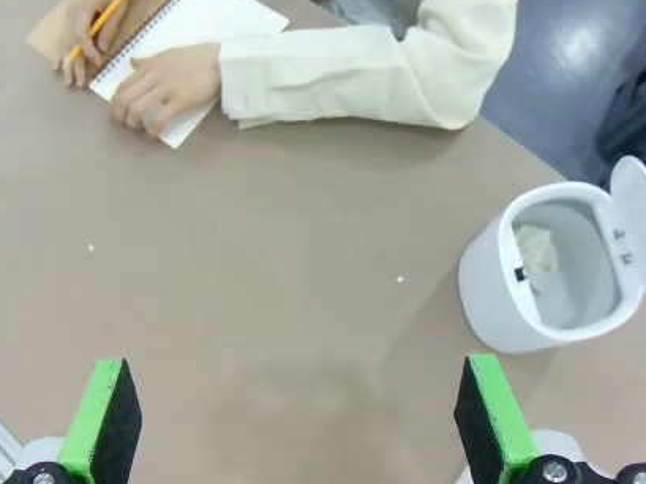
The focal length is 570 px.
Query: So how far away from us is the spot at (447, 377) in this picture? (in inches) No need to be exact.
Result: 22 in
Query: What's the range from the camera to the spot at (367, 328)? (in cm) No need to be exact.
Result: 56 cm
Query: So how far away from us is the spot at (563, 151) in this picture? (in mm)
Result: 1615 mm
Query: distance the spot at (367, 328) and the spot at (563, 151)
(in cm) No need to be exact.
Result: 130 cm
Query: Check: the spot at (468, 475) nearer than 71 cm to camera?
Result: Yes
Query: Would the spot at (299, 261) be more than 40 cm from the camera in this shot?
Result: Yes
